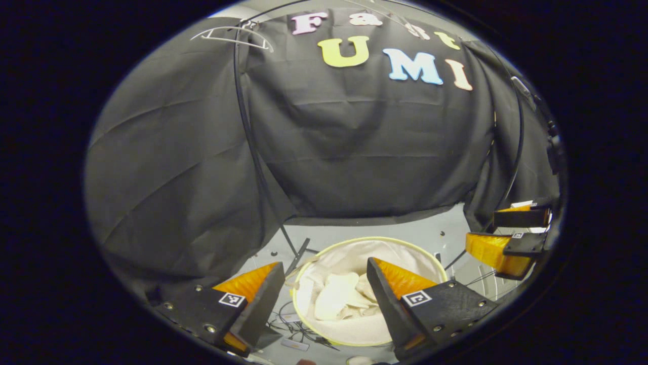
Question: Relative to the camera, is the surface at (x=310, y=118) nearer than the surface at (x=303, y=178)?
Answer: yes

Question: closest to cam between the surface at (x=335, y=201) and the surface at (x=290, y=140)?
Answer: the surface at (x=290, y=140)

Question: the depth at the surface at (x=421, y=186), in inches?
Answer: ~35.9 in

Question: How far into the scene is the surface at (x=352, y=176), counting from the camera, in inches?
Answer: ~37.3 in

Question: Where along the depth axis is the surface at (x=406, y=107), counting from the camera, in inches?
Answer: ~26.6 in

